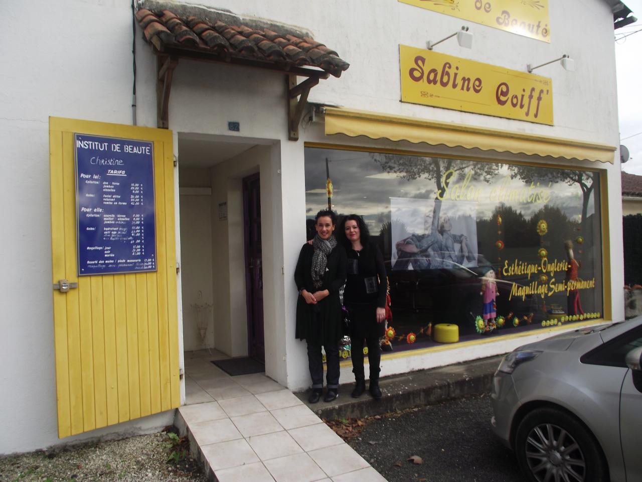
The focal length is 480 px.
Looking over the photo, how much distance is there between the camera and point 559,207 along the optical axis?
8.05 m

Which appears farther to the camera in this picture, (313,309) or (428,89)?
(428,89)

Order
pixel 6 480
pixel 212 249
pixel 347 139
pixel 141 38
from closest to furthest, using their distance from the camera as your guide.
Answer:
pixel 6 480, pixel 141 38, pixel 347 139, pixel 212 249

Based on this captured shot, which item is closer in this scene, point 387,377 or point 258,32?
point 258,32

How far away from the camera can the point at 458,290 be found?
22.1 ft

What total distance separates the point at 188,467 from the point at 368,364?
245 cm

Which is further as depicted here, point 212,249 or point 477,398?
point 212,249

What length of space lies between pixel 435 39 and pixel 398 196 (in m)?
2.16

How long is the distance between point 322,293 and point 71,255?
2.29 metres

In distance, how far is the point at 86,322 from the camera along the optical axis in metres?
3.99

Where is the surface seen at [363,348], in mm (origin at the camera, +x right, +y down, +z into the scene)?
(500, 1254, 5574)

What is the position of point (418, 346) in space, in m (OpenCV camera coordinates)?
(1.27, 1.37, 6.23)

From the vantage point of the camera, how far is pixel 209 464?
143 inches

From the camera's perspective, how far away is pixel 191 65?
4648mm

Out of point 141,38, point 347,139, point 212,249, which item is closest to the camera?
point 141,38

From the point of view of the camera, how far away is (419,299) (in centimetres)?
634

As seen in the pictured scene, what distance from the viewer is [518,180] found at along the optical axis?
7.53 meters

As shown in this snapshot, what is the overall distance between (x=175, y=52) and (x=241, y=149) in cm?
186

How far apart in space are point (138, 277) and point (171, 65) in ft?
6.12

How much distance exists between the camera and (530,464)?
3.49m

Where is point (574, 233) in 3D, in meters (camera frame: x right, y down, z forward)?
(4.36, -0.13, 8.22)

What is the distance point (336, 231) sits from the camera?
5559 mm

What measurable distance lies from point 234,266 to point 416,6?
4.15 meters
